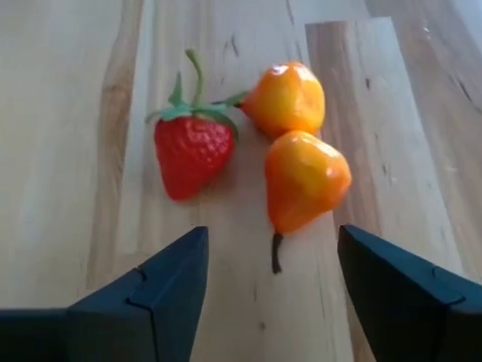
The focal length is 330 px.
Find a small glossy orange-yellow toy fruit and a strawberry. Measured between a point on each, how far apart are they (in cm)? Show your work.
Small glossy orange-yellow toy fruit: pixel (283, 105), depth ≈ 12.3 cm
Strawberry: pixel (196, 132), depth ≈ 11.5 cm
Difference across the image ≈ 3.4 cm
Depth difference = 12.3 - 11.5 = 0.8 cm
Total distance = √(difference across the image² + depth difference²) = √(3.4² + 0.8²) = 3.5 cm
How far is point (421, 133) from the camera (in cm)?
13.8
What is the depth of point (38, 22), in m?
0.18
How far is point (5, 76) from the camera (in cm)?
16.8
